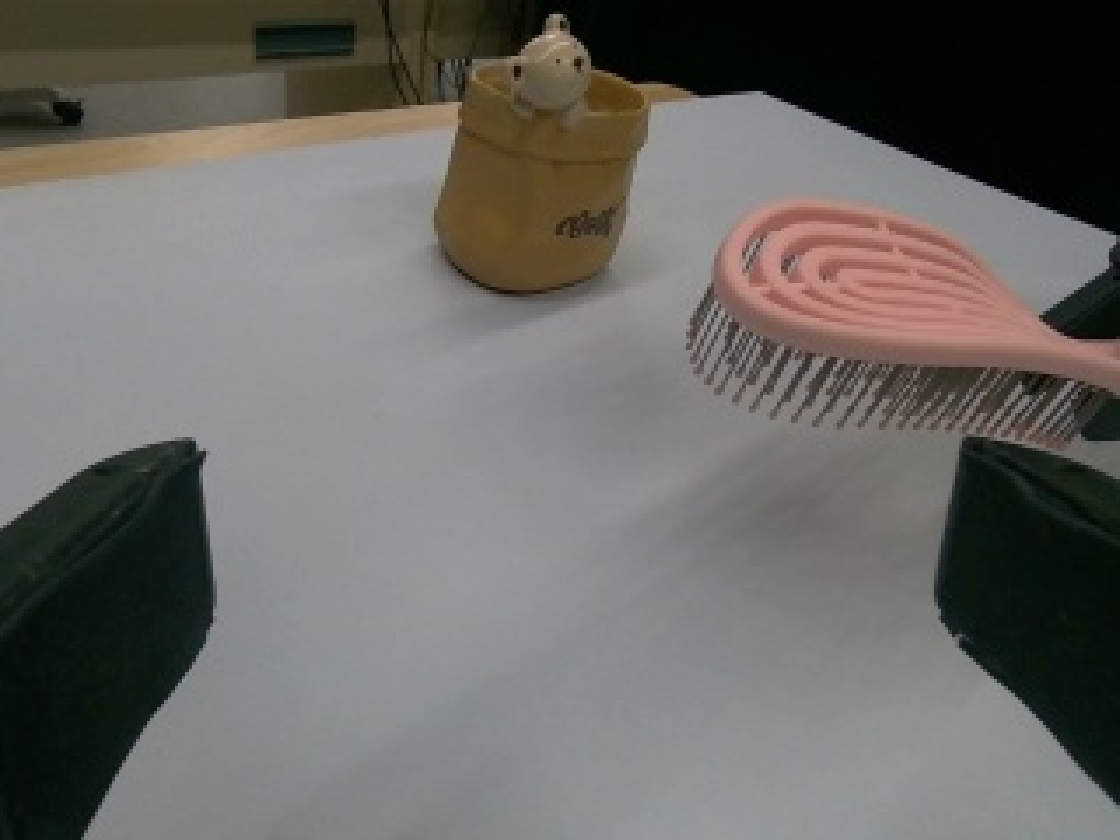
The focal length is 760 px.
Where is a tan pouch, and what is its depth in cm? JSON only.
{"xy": [533, 201], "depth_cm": 30.0}
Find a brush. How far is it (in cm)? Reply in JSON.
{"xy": [862, 327], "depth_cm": 17.4}
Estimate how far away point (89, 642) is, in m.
0.067
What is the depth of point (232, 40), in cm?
139.8
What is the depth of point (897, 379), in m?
0.182
